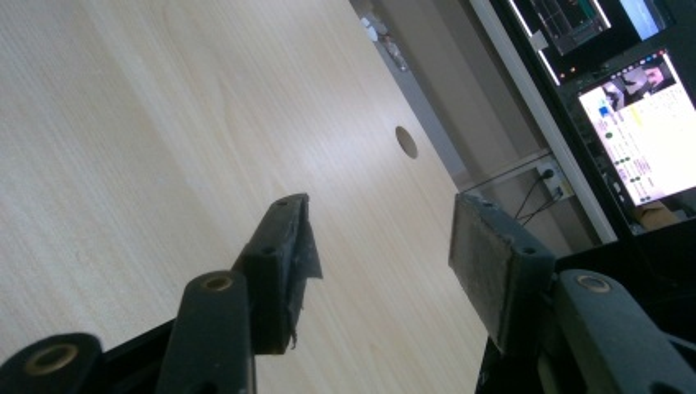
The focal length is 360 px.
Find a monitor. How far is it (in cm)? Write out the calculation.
Position in the image: (636, 105)
Edges: (620, 71), (678, 190)
Span in the image = √((678 − 620)² + (190 − 71)²) = 132 px
Physical span ≈ 47.8 cm
Depth = focal length × physical span ÷ span in the image = 360 × 47.8 ÷ 132 = 130.4 cm
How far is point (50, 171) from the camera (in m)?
0.16
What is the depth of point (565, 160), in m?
1.49
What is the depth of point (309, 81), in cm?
36.3
